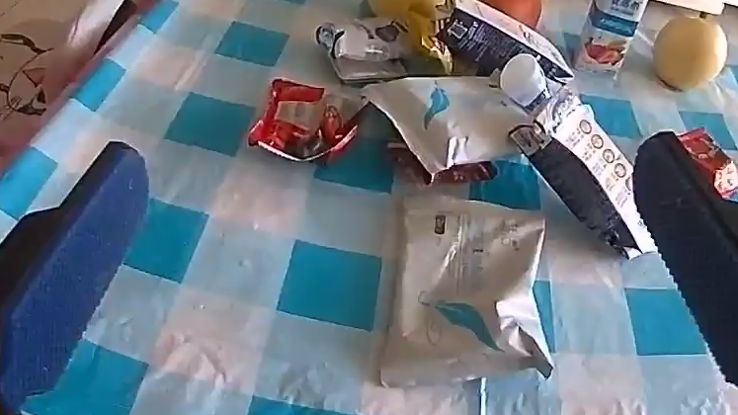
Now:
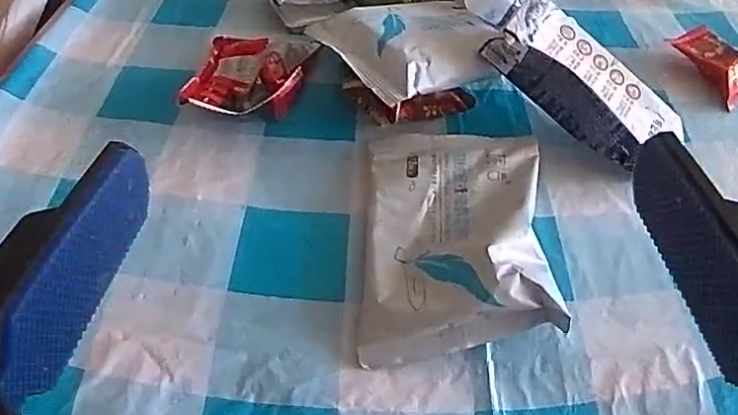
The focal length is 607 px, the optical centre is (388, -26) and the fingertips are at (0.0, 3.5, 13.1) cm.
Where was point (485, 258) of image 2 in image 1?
[492, 310]
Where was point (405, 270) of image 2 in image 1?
[426, 311]
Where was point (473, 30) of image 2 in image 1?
[505, 110]
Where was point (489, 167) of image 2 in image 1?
[503, 233]
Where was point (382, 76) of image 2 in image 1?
[426, 145]
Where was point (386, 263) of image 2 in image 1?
[411, 303]
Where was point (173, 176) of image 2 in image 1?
[233, 205]
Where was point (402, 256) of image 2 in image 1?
[424, 299]
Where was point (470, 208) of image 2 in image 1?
[484, 266]
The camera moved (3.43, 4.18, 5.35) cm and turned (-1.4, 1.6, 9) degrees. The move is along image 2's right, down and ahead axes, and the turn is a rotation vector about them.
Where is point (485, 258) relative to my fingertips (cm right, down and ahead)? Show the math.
Same point in image 1: (492, 310)
Lens distortion: too large to triangulate
Depth by eye ≈ 24.5 cm
Right of the camera ≈ 4.3 cm
Down from the camera ≈ 12.6 cm
Offset = (right, down, depth) − fingertips = (4.3, 12.6, 24.5) − (0.0, 3.5, 13.1) = (4.3, 9.1, 11.4) cm
Between the fingers? no
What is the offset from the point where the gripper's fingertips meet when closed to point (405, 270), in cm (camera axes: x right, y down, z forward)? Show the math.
Same point in image 1: (426, 311)
Lens distortion: too large to triangulate
Depth by eye ≈ 25.6 cm
Right of the camera ≈ 0.8 cm
Down from the camera ≈ 13.6 cm
Offset = (right, down, depth) − fingertips = (0.8, 13.6, 25.6) − (0.0, 3.5, 13.1) = (0.8, 10.1, 12.5) cm
Between the fingers? no
